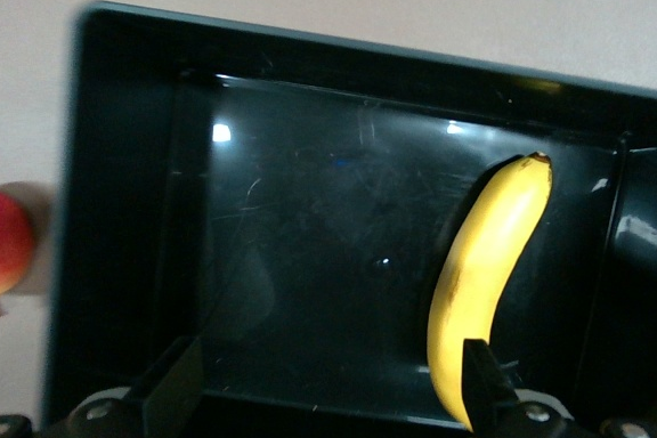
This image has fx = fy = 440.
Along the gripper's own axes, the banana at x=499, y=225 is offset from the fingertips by 3.6 inches right, 1.4 inches up and 3.9 inches forward.
